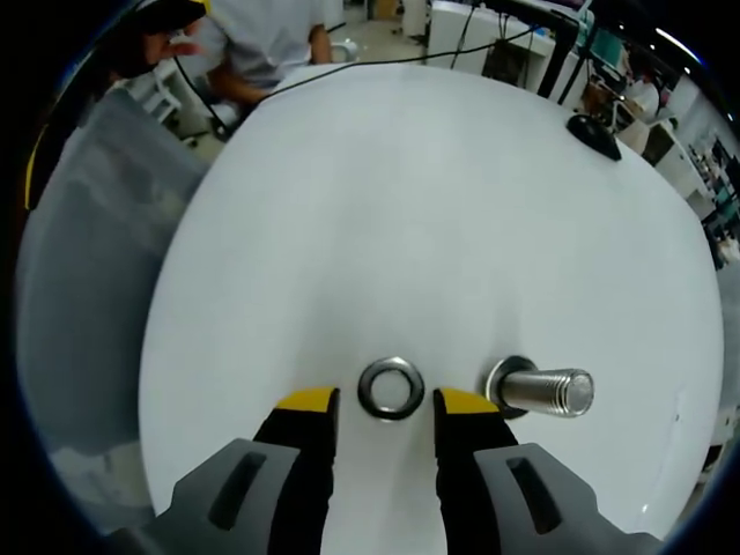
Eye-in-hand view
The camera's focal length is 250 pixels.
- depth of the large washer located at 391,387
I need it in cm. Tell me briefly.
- The camera is separated from the large washer located at 391,387 by 12 centimetres.
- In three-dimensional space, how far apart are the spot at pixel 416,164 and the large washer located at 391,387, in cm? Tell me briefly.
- The spot at pixel 416,164 and the large washer located at 391,387 are 16 centimetres apart.
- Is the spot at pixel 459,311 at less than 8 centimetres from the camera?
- no
